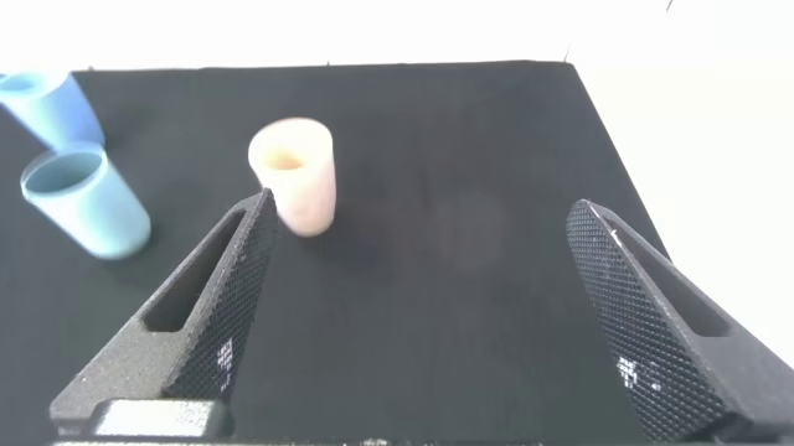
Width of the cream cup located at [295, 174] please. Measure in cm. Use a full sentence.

Edge to edge, the cream cup located at [295, 174] spans 7.6 centimeters.

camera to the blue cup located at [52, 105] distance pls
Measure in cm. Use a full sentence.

The range from the camera to the blue cup located at [52, 105] is 47.7 centimeters.

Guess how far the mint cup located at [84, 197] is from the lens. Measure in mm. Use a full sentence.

Seen from the camera, the mint cup located at [84, 197] lies at a depth of 365 millimeters.

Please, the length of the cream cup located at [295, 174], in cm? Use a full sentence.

Lengthwise, the cream cup located at [295, 174] comes in at around 11.5 centimeters.

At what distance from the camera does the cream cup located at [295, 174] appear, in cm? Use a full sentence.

Looking through the camera, the cream cup located at [295, 174] is about 36.5 centimeters away.

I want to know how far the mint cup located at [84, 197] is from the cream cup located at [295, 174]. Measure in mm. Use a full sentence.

Measured in 3D, the distance from the mint cup located at [84, 197] to the cream cup located at [295, 174] is 195 millimeters.

